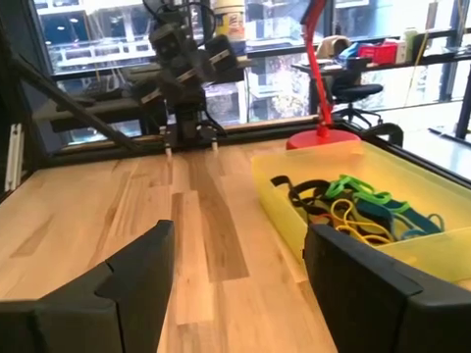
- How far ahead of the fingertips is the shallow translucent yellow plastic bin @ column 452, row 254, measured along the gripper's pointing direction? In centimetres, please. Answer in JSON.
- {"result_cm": 14.3}
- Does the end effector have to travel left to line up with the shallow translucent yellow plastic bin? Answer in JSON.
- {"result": false}
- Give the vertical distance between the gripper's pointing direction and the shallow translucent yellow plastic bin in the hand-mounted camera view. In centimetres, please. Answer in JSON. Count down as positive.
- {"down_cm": 10.5}
